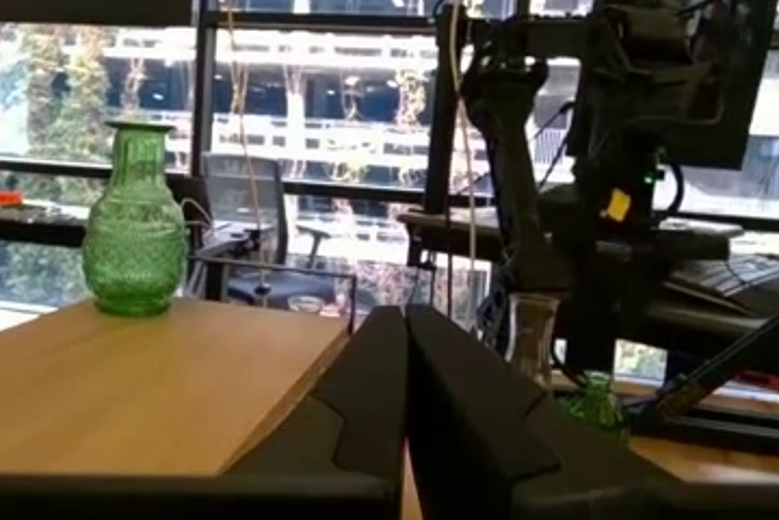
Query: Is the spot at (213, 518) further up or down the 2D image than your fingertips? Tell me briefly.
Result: The spot at (213, 518) is further down in the 2D image.
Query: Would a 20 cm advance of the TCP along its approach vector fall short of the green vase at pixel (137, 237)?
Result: Yes.
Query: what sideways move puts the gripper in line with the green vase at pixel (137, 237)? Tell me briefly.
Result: 14.5 cm to the left, roughly.
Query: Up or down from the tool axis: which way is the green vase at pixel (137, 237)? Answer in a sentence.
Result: Move down.
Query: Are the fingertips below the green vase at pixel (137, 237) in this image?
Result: Yes.
